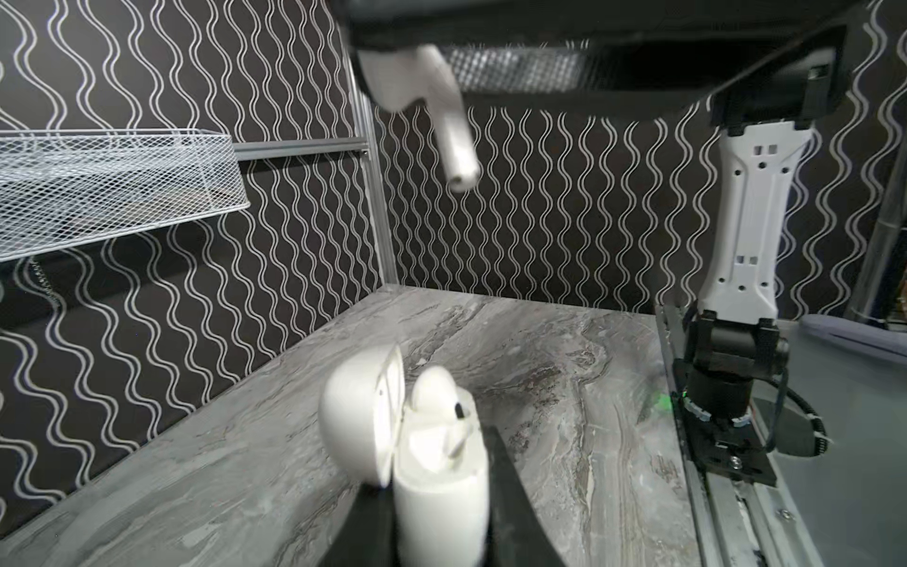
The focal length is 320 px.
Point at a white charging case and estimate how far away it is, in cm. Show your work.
Location: (385, 442)
Edge pixels: (376, 486), (478, 419)
Apparent size = sqrt((478 - 376)**2 + (486 - 419)**2) = 122 px
True size ~ 2.6 cm
Distance = focal length * true size / apparent size = 320 * 2.6 / 122 = 6.8 cm
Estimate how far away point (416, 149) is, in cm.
86.1
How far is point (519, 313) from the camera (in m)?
0.733
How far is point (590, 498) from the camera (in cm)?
35.0
